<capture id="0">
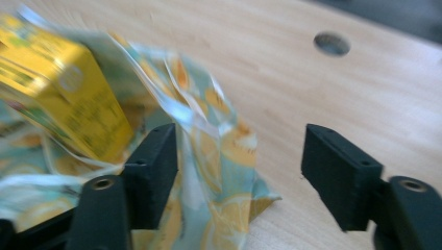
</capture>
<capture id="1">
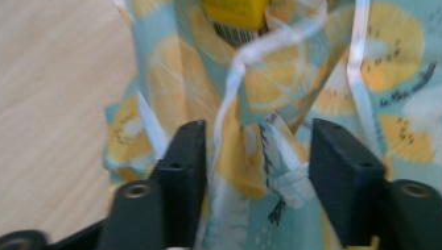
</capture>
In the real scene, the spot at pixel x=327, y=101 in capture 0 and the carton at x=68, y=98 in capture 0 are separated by 25 cm, point to point.
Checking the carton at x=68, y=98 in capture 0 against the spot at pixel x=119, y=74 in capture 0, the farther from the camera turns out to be the spot at pixel x=119, y=74 in capture 0.
